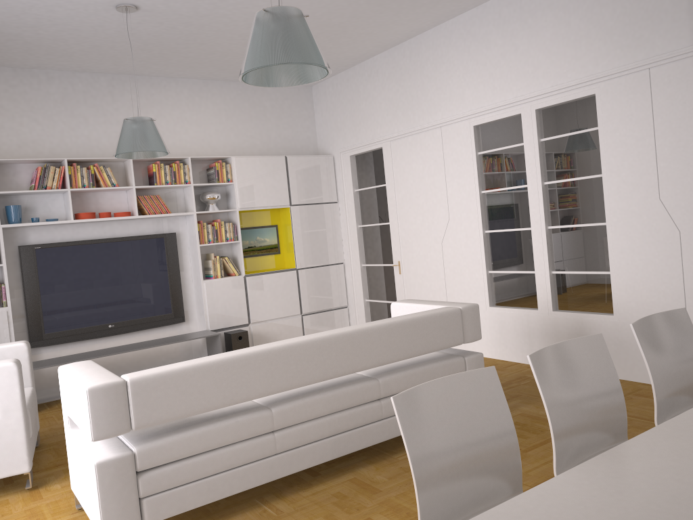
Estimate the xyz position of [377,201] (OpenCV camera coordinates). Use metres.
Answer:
(0.45, -0.68, 8.84)

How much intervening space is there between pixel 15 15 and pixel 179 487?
418 centimetres

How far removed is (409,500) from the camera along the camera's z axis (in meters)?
3.19

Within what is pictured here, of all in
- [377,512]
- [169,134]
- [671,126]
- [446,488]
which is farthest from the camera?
[169,134]

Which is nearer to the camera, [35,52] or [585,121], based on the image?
[585,121]

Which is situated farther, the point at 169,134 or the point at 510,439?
the point at 169,134

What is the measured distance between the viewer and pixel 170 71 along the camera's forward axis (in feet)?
23.1

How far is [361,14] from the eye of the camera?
18.9ft

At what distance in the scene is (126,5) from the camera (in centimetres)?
498

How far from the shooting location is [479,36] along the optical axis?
19.3 ft

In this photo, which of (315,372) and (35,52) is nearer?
(315,372)

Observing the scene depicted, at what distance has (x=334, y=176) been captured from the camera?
321 inches

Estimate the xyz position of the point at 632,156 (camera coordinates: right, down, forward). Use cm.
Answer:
(225, -72, 472)

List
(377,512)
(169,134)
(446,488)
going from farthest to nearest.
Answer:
(169,134), (377,512), (446,488)

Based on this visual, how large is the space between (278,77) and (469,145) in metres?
3.35

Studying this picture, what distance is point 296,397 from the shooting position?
3476 mm

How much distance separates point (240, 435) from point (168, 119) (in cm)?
507

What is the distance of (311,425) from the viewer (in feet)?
11.3

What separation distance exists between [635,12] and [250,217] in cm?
489

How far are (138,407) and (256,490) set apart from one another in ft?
3.28

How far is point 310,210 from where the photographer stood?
7.92 meters

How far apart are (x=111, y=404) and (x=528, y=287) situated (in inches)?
161

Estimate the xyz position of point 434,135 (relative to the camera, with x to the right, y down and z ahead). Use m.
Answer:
(0.96, -1.21, 6.52)
